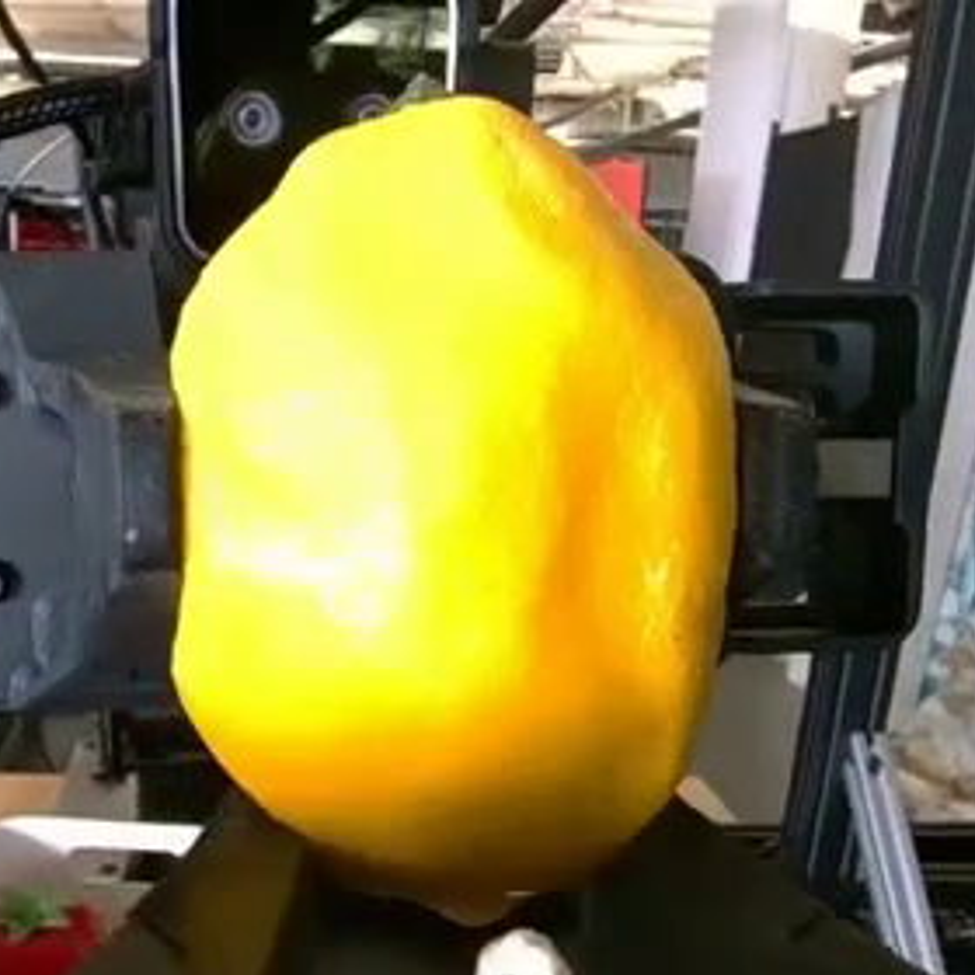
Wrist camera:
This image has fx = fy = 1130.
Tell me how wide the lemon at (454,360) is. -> about 4.3 centimetres
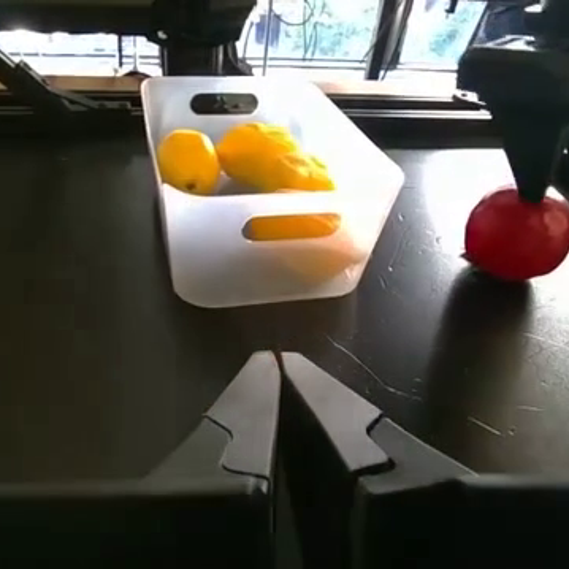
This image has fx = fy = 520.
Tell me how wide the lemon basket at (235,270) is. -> about 14.2 centimetres
